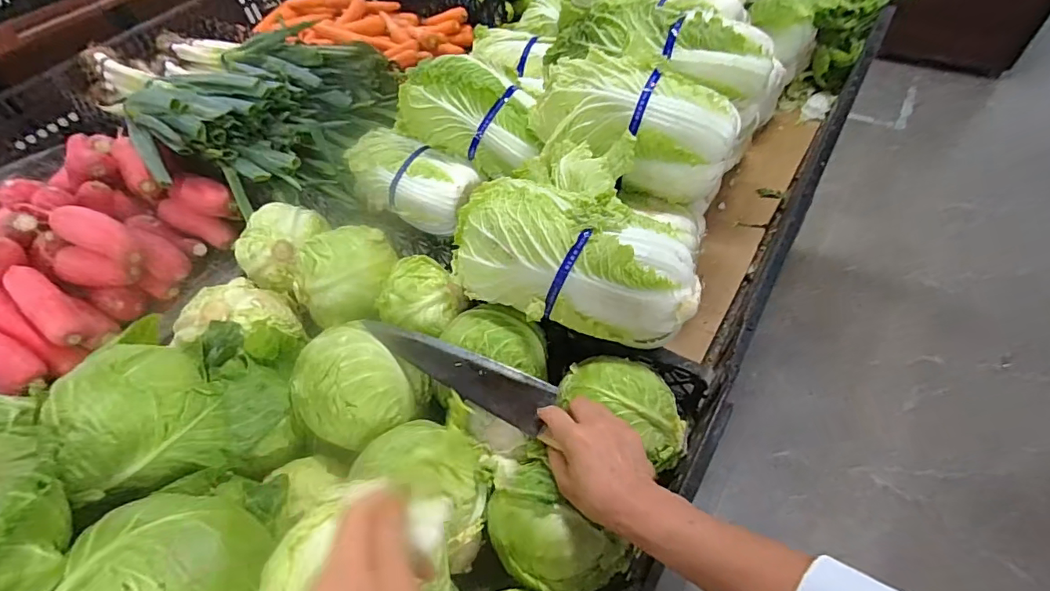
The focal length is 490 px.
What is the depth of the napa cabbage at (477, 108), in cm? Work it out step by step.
Edge pixels: (399, 87), (542, 144)
Real span ≈ 25.1 cm
Span in the image = sqrt((542 - 399)^2 + (144 - 87)^2) = 154 px
Distance from the camera = focal length * real span / span in the image = 490 * 25.1 / 154 = 79.9 cm
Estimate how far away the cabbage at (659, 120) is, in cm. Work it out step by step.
Edge pixels: (546, 77), (731, 161)
Real span ≈ 28.3 cm
Span in the image = sqrt((731 - 546)^2 + (161 - 77)^2) = 203 px
Distance from the camera = focal length * real span / span in the image = 490 * 28.3 / 203 = 68.3 cm
